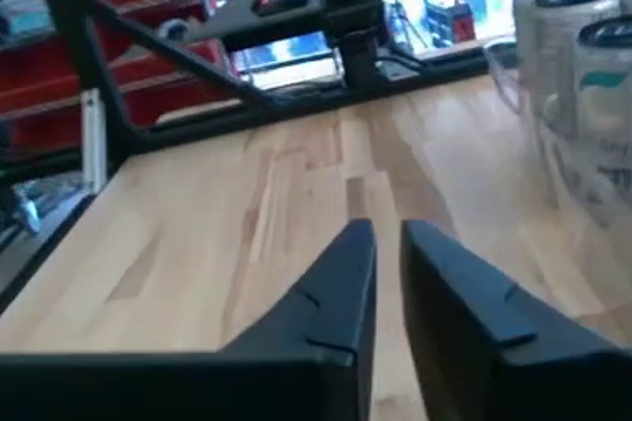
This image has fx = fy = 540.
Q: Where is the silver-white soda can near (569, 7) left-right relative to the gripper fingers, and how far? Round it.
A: About 14 cm to the right, I think.
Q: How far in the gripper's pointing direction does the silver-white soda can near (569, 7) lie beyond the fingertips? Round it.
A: The silver-white soda can near (569, 7) is 27 cm ahead.
